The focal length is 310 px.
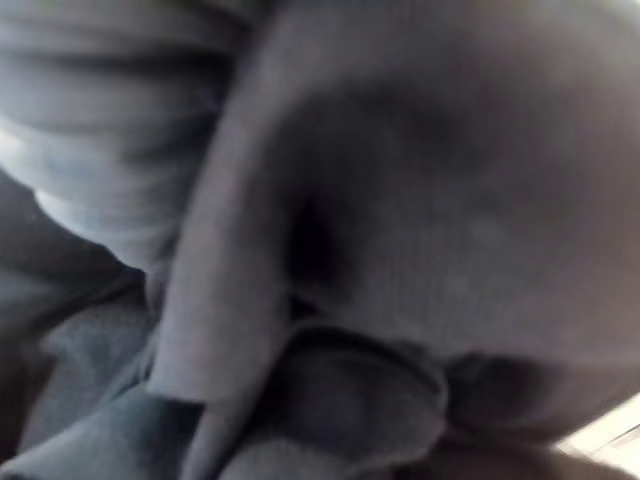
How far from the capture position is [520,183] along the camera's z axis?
6.2 centimetres

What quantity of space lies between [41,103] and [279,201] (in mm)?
46

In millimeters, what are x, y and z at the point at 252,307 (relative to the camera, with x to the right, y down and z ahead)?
(-12, 12, 71)

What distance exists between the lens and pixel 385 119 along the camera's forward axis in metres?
0.061

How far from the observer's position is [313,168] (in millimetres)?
66

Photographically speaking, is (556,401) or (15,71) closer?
(15,71)

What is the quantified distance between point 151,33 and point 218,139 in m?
0.019

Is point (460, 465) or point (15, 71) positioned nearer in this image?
point (15, 71)

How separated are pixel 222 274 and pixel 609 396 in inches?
4.04

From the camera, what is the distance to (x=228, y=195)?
6.3 centimetres

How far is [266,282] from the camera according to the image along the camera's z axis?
0.071 meters

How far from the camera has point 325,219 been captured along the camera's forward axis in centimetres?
7.1

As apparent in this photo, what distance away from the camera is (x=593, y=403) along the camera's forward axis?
3.21 inches

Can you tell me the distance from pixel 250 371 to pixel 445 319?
0.049 m

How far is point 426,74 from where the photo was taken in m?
0.057

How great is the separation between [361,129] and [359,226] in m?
0.020

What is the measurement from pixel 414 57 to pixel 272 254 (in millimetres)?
46

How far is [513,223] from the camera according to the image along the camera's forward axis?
65 millimetres

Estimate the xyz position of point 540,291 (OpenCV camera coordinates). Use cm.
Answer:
(5.3, 0.8, 7.1)

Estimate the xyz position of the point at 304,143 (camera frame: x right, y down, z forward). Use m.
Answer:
(0.000, -0.022, 0.063)
